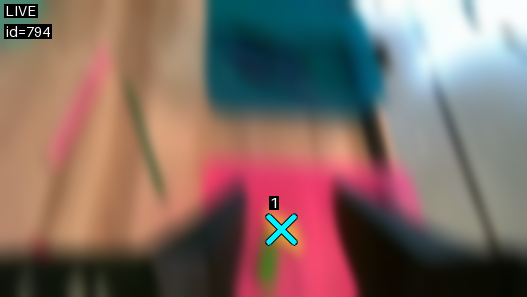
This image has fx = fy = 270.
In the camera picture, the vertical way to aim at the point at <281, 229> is down.
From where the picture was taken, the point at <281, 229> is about 32.2 cm away.
